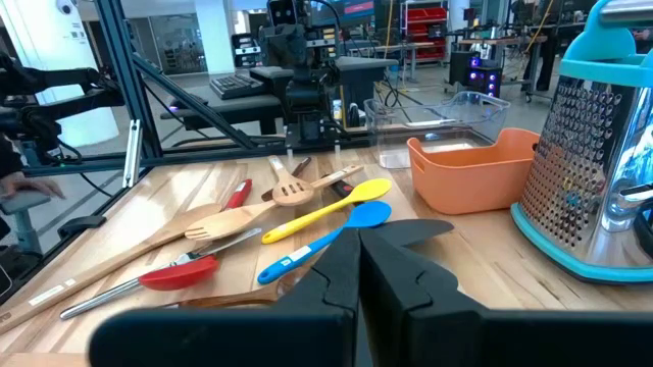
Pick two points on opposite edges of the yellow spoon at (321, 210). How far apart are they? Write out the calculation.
True size ≈ 20.0 cm
Opposite edges: (262, 236), (390, 181)
Size in pixels = √((390 − 262)² + (236 − 181)²) = 139 px
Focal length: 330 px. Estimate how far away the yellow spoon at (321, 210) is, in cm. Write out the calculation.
Depth = focal length × true size ÷ size in pixels = 330 × 20.0 ÷ 139 = 47.5 cm
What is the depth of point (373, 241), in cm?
9.1
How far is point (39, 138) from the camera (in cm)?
71.1
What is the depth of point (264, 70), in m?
1.174
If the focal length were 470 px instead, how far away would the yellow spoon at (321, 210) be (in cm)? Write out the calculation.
Depth = focal length × true size ÷ size in pixels = 470 × 20.0 ÷ 139 = 67.6 cm
